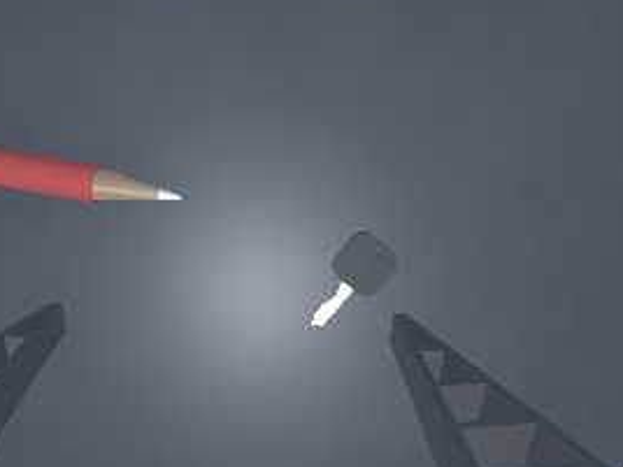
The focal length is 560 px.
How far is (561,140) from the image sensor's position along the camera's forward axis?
260 millimetres

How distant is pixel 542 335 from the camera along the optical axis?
0.923 ft

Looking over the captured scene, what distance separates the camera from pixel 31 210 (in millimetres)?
259

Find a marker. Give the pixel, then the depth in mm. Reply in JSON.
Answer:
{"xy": [43, 175], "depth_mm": 238}

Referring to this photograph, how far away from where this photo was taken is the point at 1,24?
239 mm

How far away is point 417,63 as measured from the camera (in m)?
0.25

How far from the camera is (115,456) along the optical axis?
0.29 m

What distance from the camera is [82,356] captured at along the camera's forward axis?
277 mm

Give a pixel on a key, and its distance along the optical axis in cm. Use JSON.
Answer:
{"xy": [359, 270], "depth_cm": 26.7}

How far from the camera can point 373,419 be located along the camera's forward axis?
28.8cm
